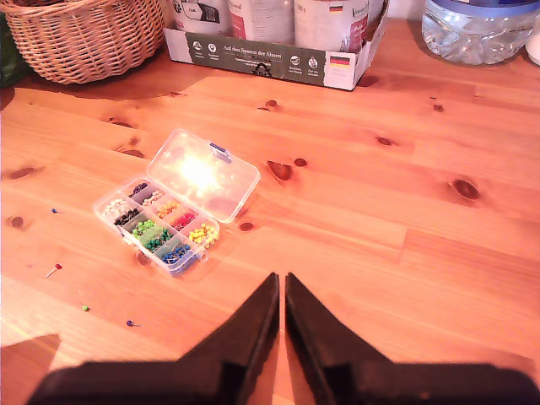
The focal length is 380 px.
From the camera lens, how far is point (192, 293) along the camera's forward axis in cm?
33.8

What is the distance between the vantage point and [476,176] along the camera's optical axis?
0.417 m

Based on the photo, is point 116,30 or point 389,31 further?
point 389,31

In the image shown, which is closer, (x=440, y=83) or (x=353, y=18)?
(x=353, y=18)

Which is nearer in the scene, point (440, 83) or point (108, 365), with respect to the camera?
point (108, 365)

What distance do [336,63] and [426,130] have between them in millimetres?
143

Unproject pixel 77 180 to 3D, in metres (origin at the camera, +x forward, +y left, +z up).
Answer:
(0.441, 0.228, 0.028)

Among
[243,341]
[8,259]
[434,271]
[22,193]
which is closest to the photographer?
[243,341]

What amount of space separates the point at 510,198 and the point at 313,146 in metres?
0.216

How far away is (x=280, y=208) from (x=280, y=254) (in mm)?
56

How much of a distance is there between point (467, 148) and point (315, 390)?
43.8 cm

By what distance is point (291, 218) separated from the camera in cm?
38.5

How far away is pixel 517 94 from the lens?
1.703 feet

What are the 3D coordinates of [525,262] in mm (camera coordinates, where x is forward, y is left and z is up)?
(347, -225, -53)

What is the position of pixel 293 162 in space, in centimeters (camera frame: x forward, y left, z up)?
(43.6, -2.0, 4.8)

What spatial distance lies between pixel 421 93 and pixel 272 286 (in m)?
0.485

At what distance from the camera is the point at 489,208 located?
38.7 centimetres

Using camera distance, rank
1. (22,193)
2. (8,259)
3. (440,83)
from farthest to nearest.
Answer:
(440,83) → (22,193) → (8,259)

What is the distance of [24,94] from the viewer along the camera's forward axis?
0.569m

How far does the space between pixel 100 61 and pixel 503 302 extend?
21.90 inches

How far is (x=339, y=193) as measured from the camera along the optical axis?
1.325 feet

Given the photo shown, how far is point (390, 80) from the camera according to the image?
548mm

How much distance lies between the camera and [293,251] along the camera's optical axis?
1.180ft
